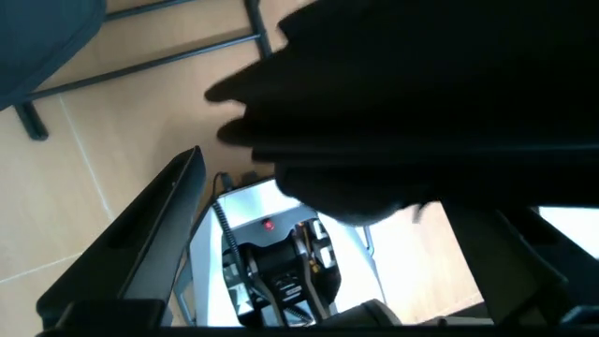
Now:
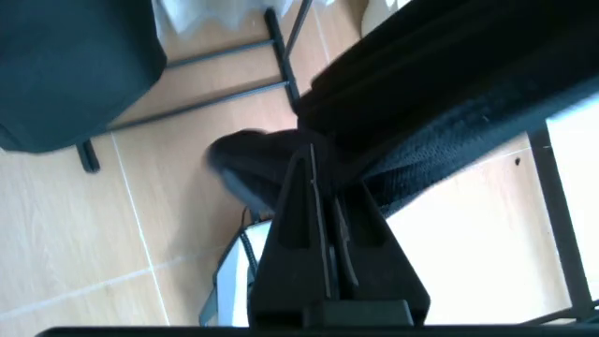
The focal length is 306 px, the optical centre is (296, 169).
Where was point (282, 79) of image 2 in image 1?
[252, 31]
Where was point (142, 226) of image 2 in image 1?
[105, 196]
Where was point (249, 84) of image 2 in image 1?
[215, 37]
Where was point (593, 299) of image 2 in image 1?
hidden
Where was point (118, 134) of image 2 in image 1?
[67, 96]
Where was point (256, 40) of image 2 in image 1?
out of view
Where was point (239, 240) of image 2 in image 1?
[211, 210]
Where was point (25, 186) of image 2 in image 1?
out of view
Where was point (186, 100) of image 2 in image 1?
[144, 55]
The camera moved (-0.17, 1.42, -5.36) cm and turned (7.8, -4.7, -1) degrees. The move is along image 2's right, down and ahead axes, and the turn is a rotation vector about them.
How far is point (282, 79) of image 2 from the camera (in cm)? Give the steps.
Match in image 1: (252, 31)
Lens distortion: small
Corrected for the turn = (252, 31) rotated by (-7.8, 4.7, 1) degrees = (281, 79)
Disparity in x = 281 - 282 = -1 px, too small to triangulate
Depth by eye ≈ 117.8 cm
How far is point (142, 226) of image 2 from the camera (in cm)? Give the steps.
Match in image 1: (105, 196)
Lens distortion: small
Corrected for the turn = (105, 196) rotated by (-7.8, 4.7, 1) degrees = (134, 233)
Disparity in x = 134 - 142 = -8 px, too small to triangulate
Depth by eye ≈ 107.7 cm
